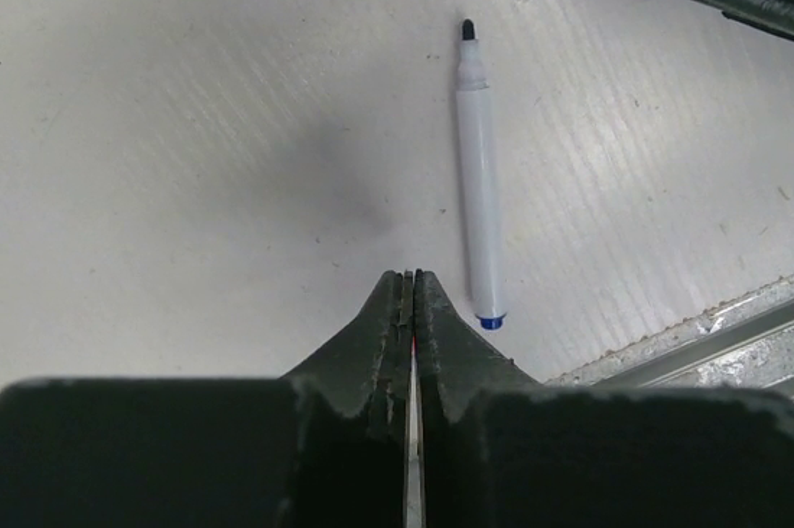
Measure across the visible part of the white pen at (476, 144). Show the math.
Real size: about 9.3 cm
Opposite edges: (467, 21), (491, 330)
Size in pixels = sqrt((491 - 467)^2 + (330 - 21)^2) = 310 px
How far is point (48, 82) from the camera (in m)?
0.154
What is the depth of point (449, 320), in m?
0.105
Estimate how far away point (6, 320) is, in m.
0.183
